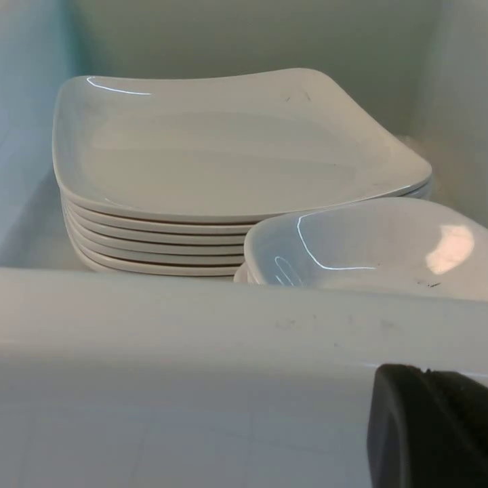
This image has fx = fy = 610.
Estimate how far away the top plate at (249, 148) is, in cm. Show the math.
Physical span ≈ 24.4 cm
Edges: (53, 153), (399, 141)
Apparent span = √((399 - 53)² + (153 - 141)²) = 346 px
Depth = focal length · physical span / apparent span = 610 · 24.4 / 346 = 43.0 cm
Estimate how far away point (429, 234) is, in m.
0.309
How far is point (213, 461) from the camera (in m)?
0.157
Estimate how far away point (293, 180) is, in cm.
41.3
